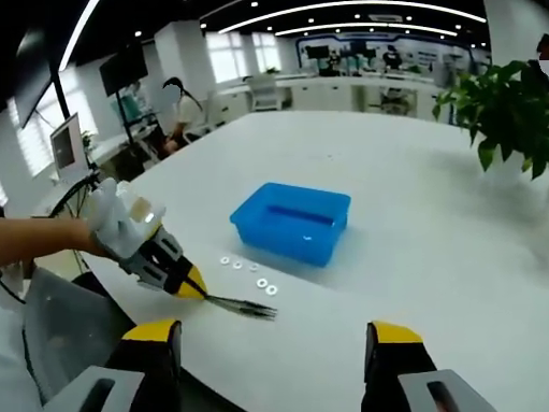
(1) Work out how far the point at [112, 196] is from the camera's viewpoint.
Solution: 7.0in
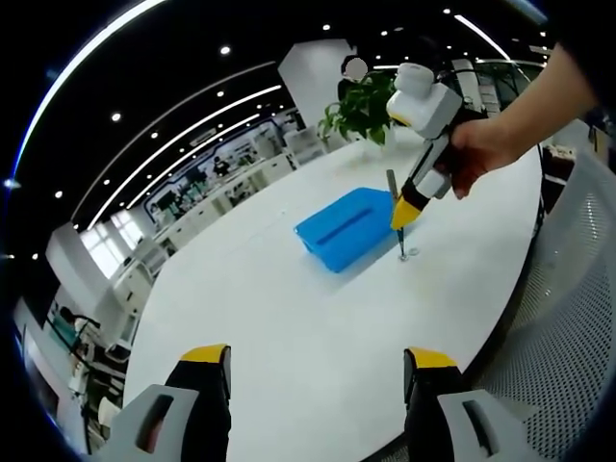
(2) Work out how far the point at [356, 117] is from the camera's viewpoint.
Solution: 23.7in
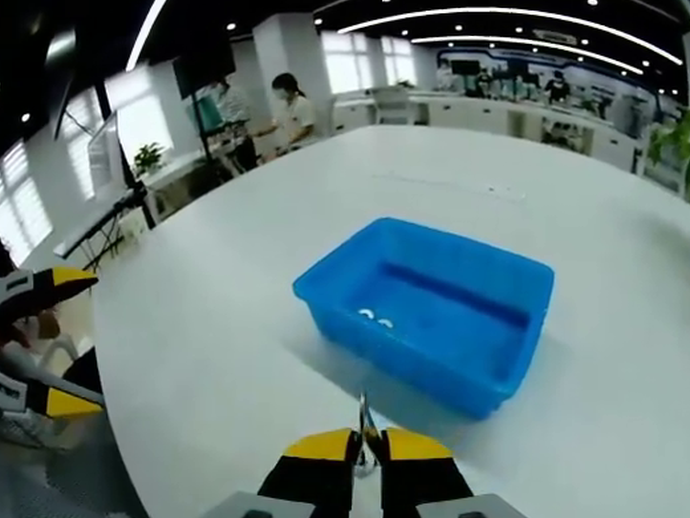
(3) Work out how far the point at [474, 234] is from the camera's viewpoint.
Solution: 12.5in
